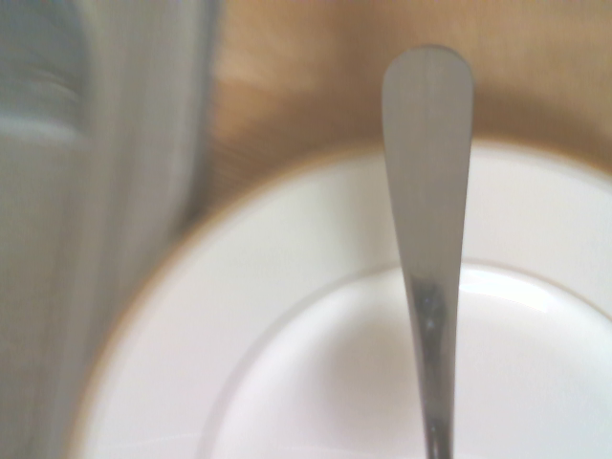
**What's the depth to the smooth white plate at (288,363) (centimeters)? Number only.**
18.5

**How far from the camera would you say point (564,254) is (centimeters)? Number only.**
17.5

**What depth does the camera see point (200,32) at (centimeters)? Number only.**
19.5

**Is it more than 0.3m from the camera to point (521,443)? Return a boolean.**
false

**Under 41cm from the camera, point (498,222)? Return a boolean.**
true

